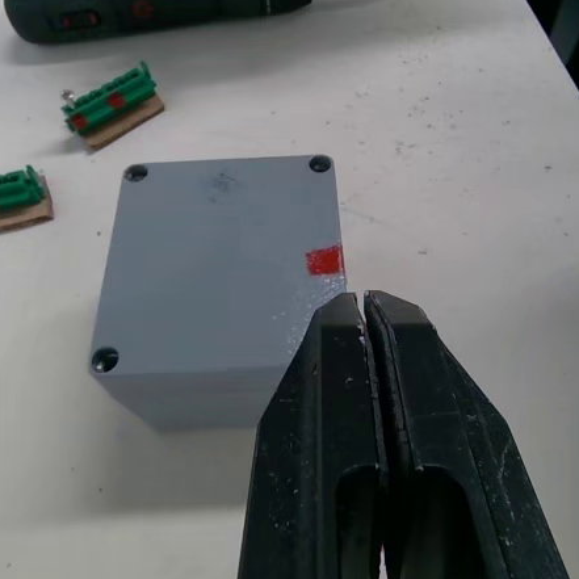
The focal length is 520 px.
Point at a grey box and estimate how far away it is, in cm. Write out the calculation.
Location: (225, 257)
Edges: (100, 298), (344, 287)
Apparent size = √((344 - 100)² + (298 - 287)²) = 244 px
Real size ≈ 7.0 cm
Depth = focal length · real size / apparent size = 520 · 7.0 / 244 = 14.9 cm
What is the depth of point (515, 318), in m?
0.200
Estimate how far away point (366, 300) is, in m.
0.088
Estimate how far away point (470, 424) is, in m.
0.064
